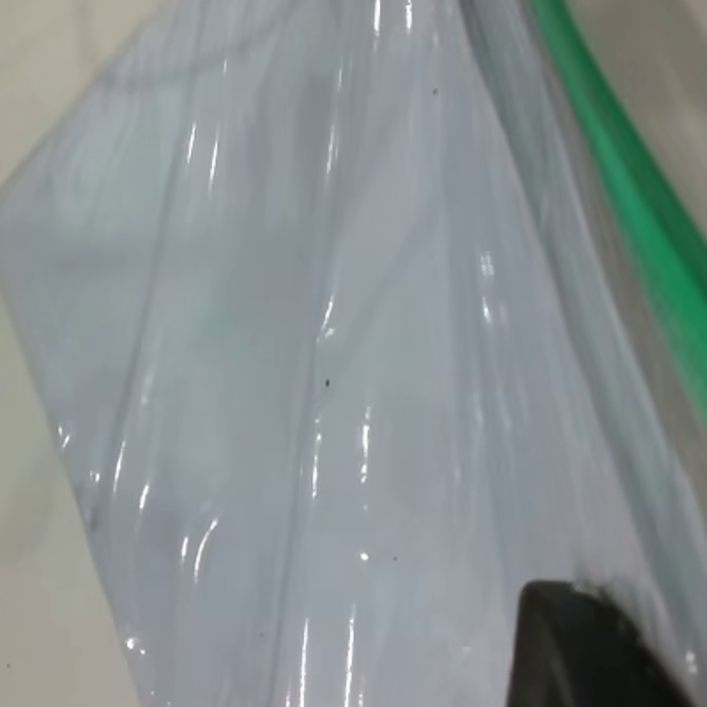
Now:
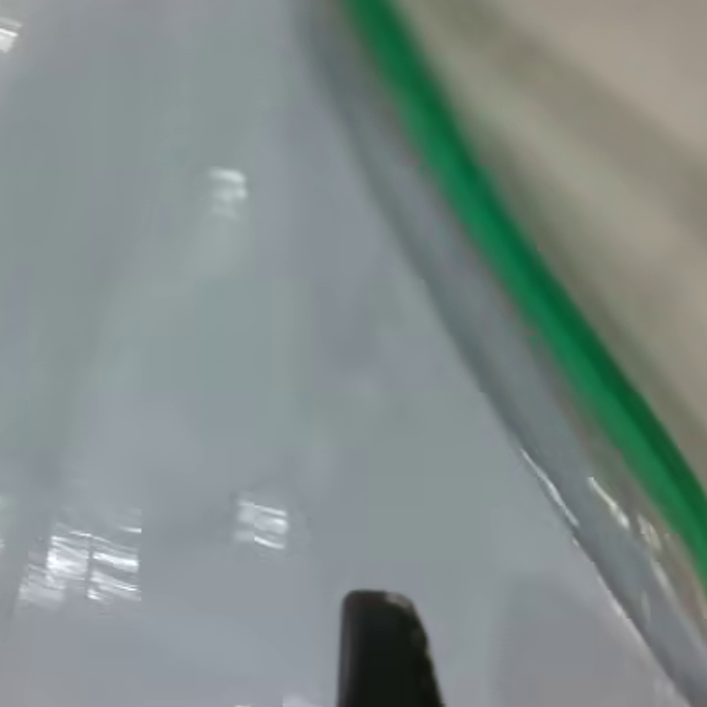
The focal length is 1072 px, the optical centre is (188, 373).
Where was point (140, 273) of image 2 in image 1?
[491, 287]
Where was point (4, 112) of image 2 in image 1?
[352, 119]
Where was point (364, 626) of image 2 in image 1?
on the gripper
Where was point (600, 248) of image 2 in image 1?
out of view
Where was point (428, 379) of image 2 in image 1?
out of view
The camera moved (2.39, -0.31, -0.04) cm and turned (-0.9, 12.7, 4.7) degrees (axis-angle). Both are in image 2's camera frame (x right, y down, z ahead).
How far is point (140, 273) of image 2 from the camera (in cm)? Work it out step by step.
In image 1: (491, 287)
Lens distortion: small
Corrected for the turn = (491, 287) rotated by (0.9, -12.7, -4.7) degrees = (238, 259)
Shift in x = 238 − 140 = 98 px
Pixels from centre = 238 − 188 = 50 px
Depth = (focal length × move right − pixels from centre × move ahead) ÷ shift = (1072 × 2.39 − 50 × (-0.04)) ÷ 98 = (2562.08 − (-2)) ÷ 98 = 2564.08 ÷ 98 = 26.2 cm
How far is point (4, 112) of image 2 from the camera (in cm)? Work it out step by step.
In image 1: (352, 119)
Lens distortion: small
Corrected for the turn = (352, 119) rotated by (0.9, -12.7, -4.7) degrees = (91, 100)
Shift in x = 91 − 4 = 87 px
Pixels from centre = 91 − 188 = -97 px
Depth = (focal length × move right − pixels from centre × move ahead) ÷ shift = (1072 × 2.39 − (-97) × (-0.04)) ÷ 87 = (2562.08 − 3.88) ÷ 87 = 2558.2 ÷ 87 = 29.4 cm
